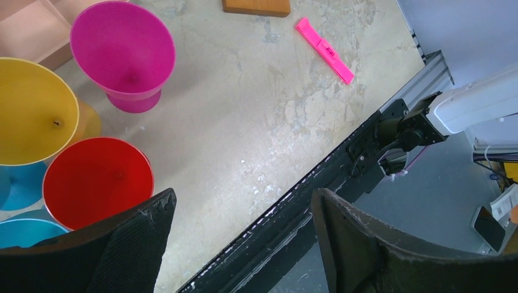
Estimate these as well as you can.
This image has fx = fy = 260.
> Report the distance the magenta cup at (121, 39) lies ahead of the fingertips along the gripper's heading.
About 0.19 m
> Report the distance the yellow cup at (47, 119) lies ahead of the fingertips along the gripper's heading.
About 0.14 m
> Figure out whether the magenta cup at (121, 39) lies left or right of the hand.
Left
> Checking alignment with the yellow cup at (47, 119): does the arm go left or right?
Left
